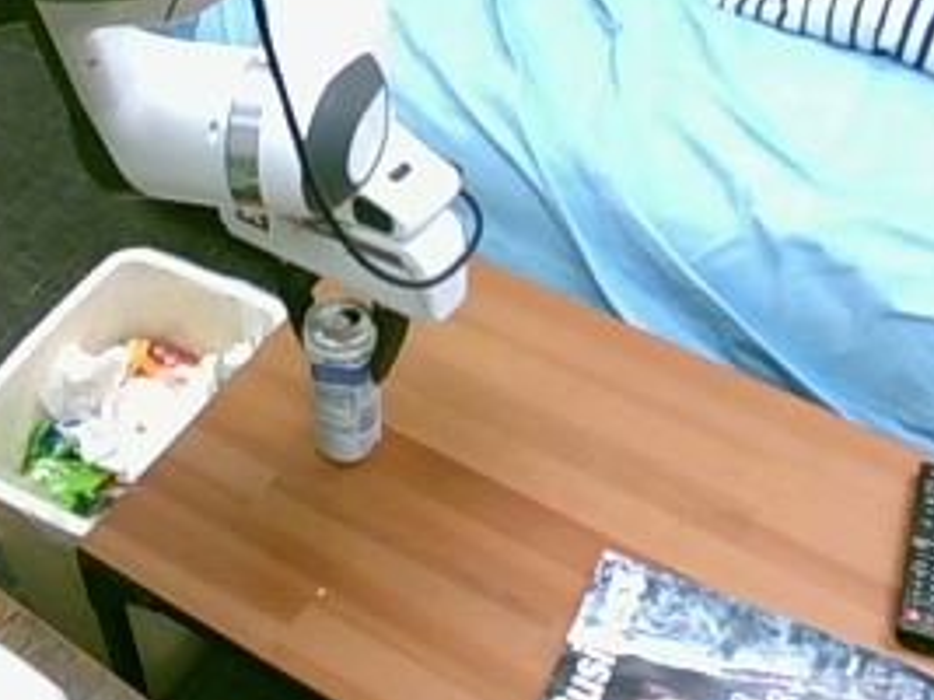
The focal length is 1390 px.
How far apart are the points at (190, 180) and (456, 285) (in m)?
0.22
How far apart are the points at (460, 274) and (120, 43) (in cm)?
30.3
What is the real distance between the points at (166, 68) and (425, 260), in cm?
21.7
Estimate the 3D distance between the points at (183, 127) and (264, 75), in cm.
5.5
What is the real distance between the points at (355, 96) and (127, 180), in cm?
14.6
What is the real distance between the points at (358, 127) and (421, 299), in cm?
18.2
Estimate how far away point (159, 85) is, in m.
0.80
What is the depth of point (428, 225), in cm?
91.7
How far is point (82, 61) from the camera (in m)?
0.73
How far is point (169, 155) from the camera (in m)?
0.81
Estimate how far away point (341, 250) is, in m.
0.97
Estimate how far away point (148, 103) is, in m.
0.80
